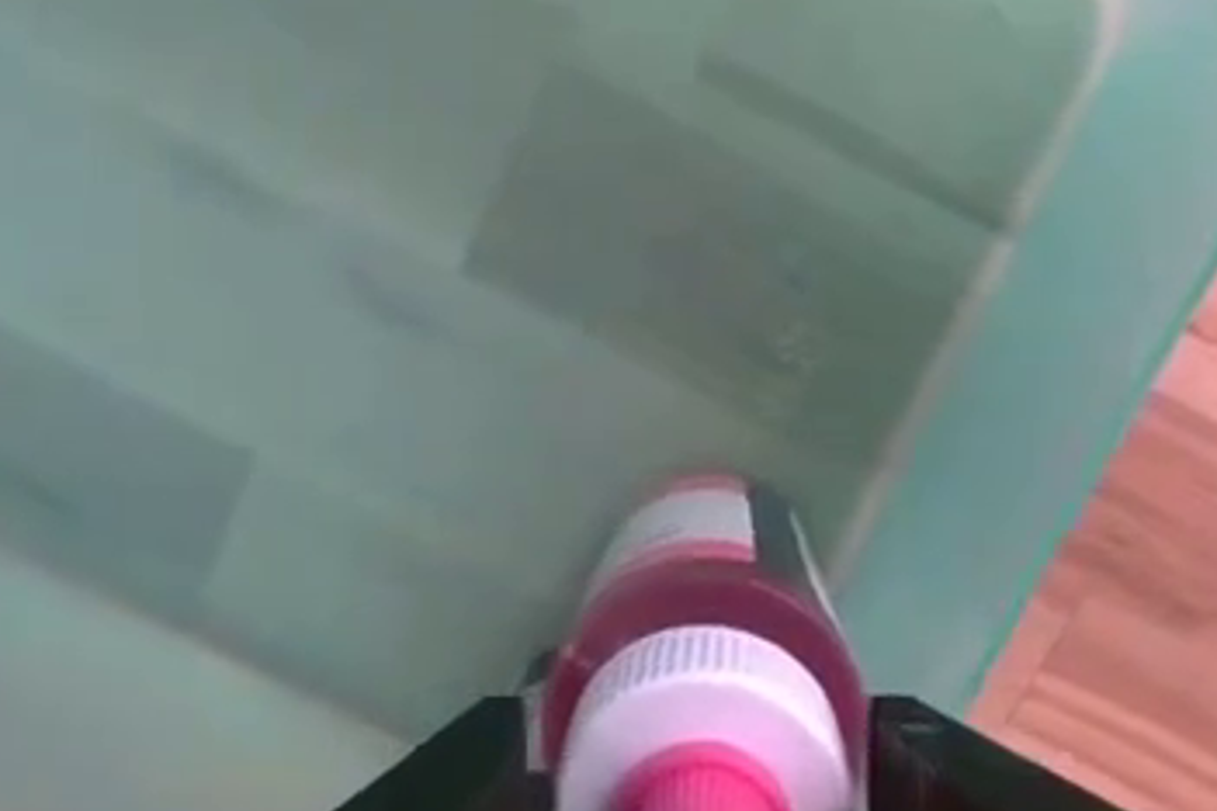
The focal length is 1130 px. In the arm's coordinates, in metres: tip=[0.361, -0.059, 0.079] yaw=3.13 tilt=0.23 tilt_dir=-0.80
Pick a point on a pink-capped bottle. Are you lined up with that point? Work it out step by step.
Pink-capped bottle: at (695, 736)
Where the gripper would land: (709, 743)
Offset right in the picture ≈ -0.001 m
Offset up in the picture ≈ 0.002 m
Picture right, in the arm's axes = (cos(yaw), sin(yaw)) = (cos(3.13), sin(3.13)) = (-1.000, 0.012)
Picture up, in the arm's axes = (-sin(yaw), cos(yaw)) = (-0.012, -1.000)
Move = offset right × picture right + offset up × picture up = -0.001 × (-1.000, 0.012) + 0.002 × (-0.012, -1.000) = (0.001, -0.002) m
New position = tip + move = (0.361, -0.059) + (0.001, -0.002) = (0.362, -0.061) m
Length of the move = √(0.001² + (-0.002)²) = 0.002 m
Lined up (within 0.02 m)? 0.002 < 0.02, so yes
